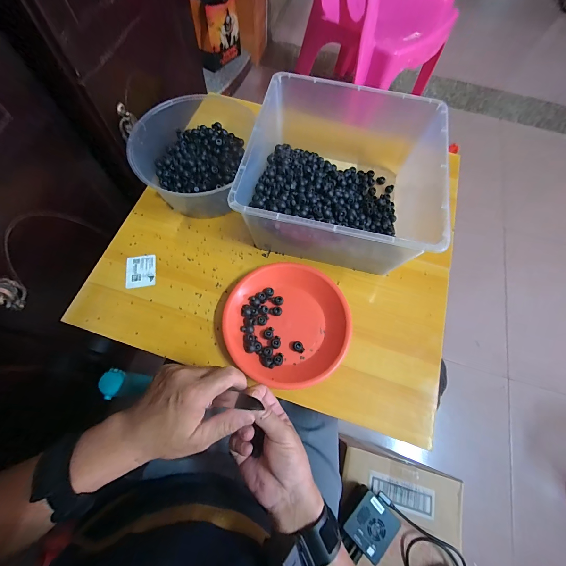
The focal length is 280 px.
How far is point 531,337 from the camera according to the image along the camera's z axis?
115.6 cm

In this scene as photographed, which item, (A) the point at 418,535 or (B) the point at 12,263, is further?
(A) the point at 418,535

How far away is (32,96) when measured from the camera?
1.272 ft

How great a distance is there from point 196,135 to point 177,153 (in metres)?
0.052

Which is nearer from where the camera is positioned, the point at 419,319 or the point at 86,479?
the point at 86,479

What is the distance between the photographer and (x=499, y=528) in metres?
0.756

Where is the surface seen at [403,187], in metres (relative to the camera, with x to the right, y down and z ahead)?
(0.233, -0.185, 0.547)

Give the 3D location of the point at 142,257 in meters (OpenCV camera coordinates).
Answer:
(-0.250, -0.045, 0.495)

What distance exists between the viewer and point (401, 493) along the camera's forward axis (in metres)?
0.539

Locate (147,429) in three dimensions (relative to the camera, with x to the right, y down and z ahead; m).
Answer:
(-0.138, 0.149, 0.286)

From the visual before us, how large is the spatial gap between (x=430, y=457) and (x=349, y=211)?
2.646ft

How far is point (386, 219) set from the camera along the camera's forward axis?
51.5 centimetres

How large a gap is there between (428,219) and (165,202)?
464 mm

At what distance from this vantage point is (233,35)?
47.62 inches

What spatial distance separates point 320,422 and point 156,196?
515mm

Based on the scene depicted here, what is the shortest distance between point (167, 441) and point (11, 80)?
1.609 ft

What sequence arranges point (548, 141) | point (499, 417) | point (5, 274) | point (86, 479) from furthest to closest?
point (548, 141)
point (499, 417)
point (5, 274)
point (86, 479)

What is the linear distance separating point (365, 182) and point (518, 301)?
3.754 feet

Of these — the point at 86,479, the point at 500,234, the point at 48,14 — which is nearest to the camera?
the point at 86,479

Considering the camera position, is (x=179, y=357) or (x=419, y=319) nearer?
(x=179, y=357)

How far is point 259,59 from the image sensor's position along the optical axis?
1424mm

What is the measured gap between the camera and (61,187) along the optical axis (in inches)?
21.25

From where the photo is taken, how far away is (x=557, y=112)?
50.30 inches
